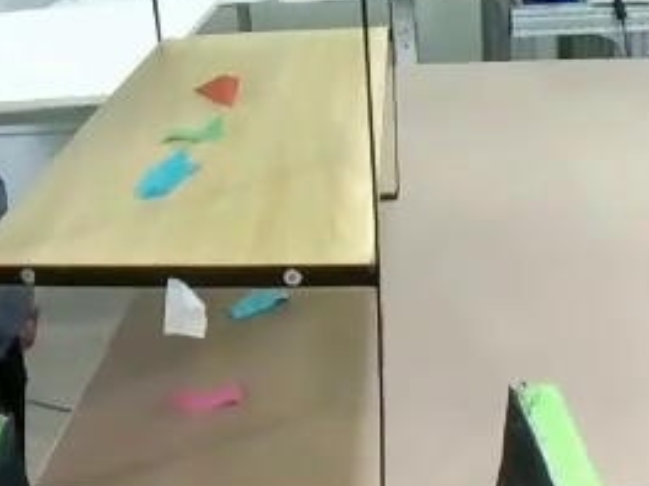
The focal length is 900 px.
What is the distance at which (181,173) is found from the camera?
0.488m

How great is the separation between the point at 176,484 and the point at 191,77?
0.298 meters

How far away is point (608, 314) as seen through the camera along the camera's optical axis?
0.625 meters

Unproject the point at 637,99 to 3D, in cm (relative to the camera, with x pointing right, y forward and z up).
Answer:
(37.0, 99.9, 15.9)

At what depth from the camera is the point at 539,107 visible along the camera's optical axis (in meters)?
1.001

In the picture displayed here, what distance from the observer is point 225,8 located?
2207 mm

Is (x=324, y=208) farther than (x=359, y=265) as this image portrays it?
Yes

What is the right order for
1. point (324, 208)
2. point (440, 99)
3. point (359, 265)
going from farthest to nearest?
point (440, 99) > point (324, 208) > point (359, 265)

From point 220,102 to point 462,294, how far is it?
0.756ft

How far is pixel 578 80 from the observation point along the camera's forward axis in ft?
3.544

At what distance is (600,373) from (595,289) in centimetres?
10.6

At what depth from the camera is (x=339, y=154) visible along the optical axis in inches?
19.69

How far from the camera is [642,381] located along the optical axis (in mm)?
557

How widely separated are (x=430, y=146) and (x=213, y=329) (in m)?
0.369

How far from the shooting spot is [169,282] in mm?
403

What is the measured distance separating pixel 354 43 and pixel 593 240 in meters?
0.255

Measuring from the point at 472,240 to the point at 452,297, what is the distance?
92 mm

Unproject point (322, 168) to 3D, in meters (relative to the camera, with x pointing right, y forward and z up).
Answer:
(-0.001, 0.484, 0.040)

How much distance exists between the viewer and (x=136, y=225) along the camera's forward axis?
1.430ft

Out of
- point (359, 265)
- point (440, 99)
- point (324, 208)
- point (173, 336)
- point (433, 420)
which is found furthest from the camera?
point (440, 99)

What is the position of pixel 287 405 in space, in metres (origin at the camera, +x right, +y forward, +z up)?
(-0.022, 0.563, -0.103)

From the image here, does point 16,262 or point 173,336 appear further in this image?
point 173,336

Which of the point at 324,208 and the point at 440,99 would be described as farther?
the point at 440,99
